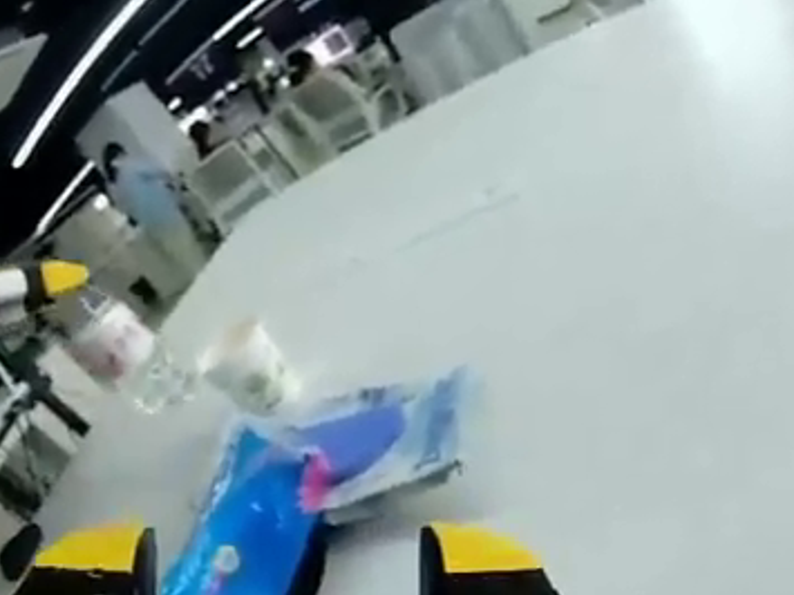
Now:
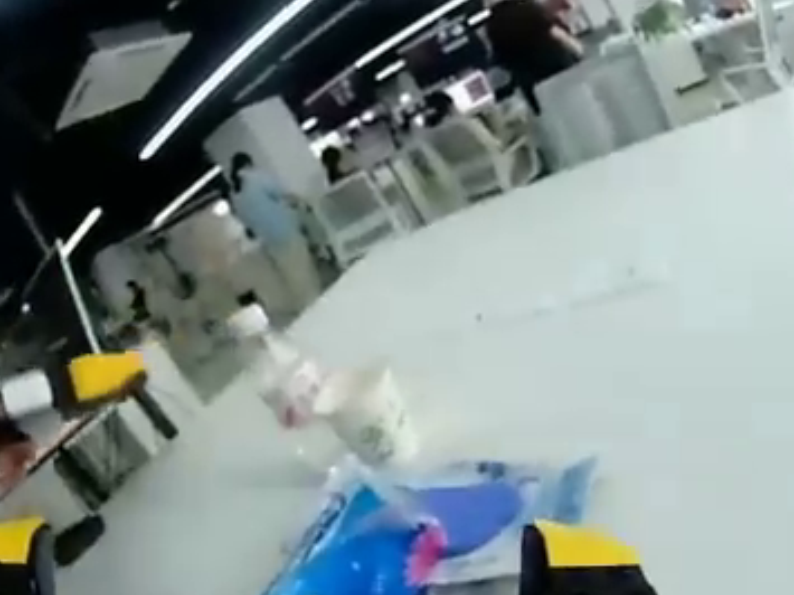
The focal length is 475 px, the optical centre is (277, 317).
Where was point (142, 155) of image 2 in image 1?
[14, 163]
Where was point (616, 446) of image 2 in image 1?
[488, 352]
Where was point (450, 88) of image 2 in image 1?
[310, 45]
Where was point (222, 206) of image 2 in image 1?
[101, 200]
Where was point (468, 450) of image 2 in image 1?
[349, 384]
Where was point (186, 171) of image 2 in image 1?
[61, 171]
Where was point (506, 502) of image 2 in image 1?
[388, 423]
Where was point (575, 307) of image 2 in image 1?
[438, 232]
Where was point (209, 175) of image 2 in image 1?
[84, 171]
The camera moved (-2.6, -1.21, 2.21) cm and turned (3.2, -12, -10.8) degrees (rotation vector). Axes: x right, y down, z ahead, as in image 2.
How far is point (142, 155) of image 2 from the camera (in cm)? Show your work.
Same point in image 1: (14, 163)
Lens distortion: too large to triangulate
Estimated depth ~ 515.9 cm
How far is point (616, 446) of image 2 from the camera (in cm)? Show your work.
Same point in image 1: (488, 352)
Lens distortion: too large to triangulate
Estimated depth ~ 25.5 cm
